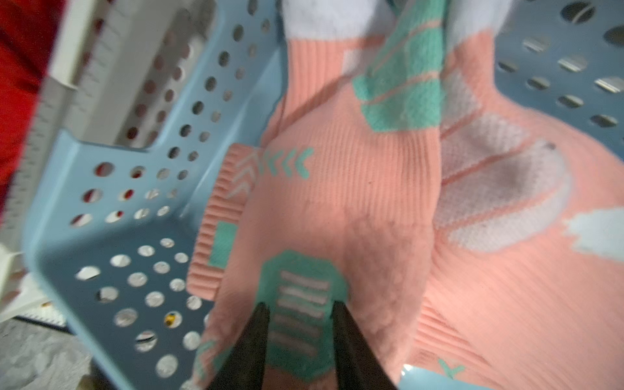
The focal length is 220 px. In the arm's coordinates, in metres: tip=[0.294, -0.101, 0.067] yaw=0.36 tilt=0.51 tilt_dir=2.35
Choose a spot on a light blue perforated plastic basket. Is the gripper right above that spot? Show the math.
Light blue perforated plastic basket: pixel (79, 232)
Going straight down, the gripper lands at: (304, 316)
Error right in the picture ≈ -0.116 m
Error up in the picture ≈ 0.031 m
Picture right, in the arm's axes = (cos(yaw), sin(yaw)) = (cos(0.36), sin(0.36)) = (0.936, 0.352)
Picture up, in the arm's axes = (-sin(yaw), cos(yaw)) = (-0.352, 0.936)
Move = error right * picture right + error up * picture up = -0.116 * (0.936, 0.352) + 0.031 * (-0.352, 0.936) = (-0.119, -0.012) m
New position = tip + move = (0.294, -0.101) + (-0.119, -0.012) = (0.175, -0.113) m
Length of the move = sqrt((-0.119)^2 + (-0.012)^2) = 0.120 m
Lined up (within 0.02 m)? 0.120 >= 0.02, so no
